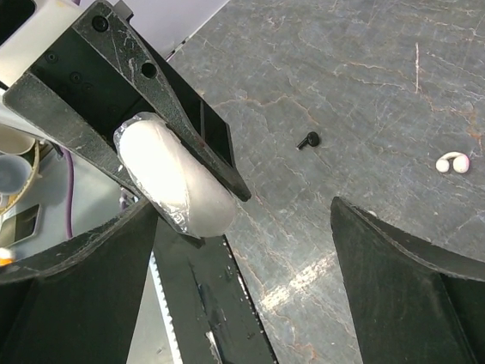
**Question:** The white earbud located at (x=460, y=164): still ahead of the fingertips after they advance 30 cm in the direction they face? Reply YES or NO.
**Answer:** NO.

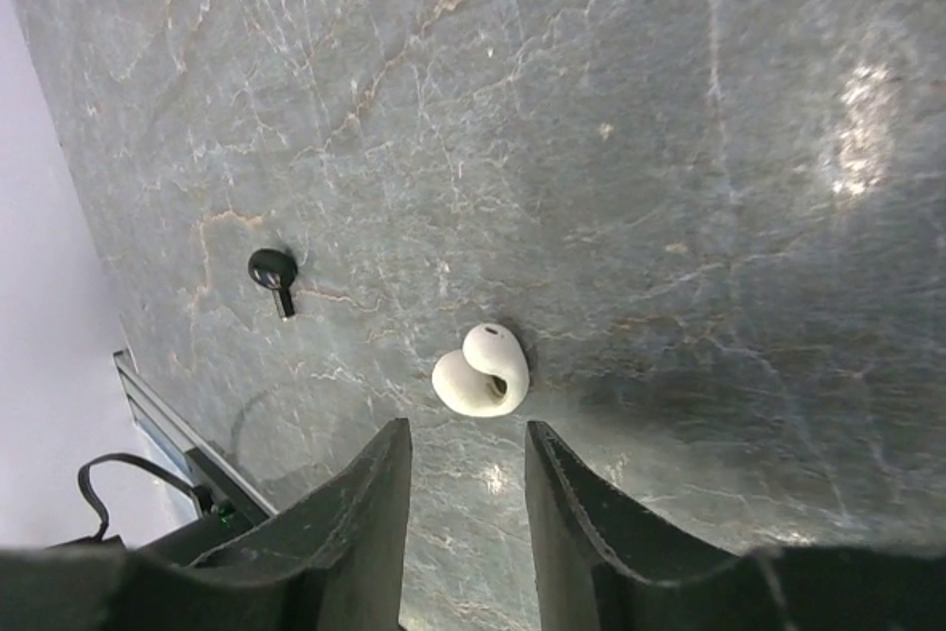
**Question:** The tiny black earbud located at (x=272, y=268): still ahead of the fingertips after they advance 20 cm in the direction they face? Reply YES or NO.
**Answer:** NO.

